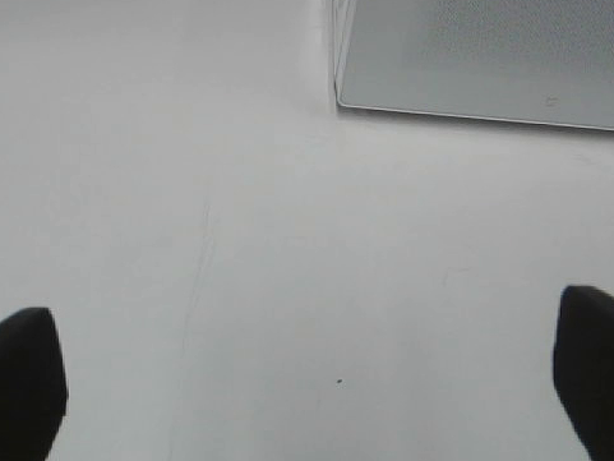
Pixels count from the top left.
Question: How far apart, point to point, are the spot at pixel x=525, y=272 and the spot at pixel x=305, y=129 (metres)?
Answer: About 0.196 m.

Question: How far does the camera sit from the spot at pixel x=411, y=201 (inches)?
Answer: About 17.7 in.

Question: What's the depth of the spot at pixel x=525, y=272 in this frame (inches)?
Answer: About 16.3 in.

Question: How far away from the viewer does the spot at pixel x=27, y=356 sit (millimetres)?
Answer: About 109 mm.

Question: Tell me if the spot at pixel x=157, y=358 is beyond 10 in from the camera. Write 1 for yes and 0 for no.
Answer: 1

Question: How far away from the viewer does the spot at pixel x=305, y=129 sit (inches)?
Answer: About 19.4 in.

